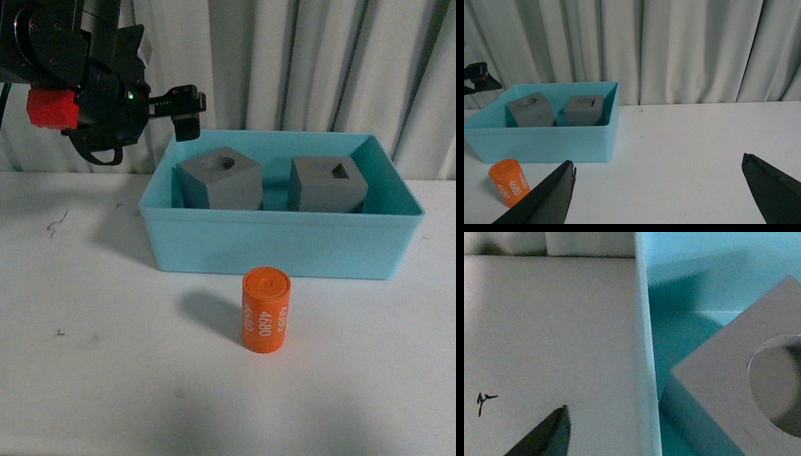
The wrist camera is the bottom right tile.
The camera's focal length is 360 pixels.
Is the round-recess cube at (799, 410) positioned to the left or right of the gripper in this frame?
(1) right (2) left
1

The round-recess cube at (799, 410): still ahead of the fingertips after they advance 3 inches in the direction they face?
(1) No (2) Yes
1

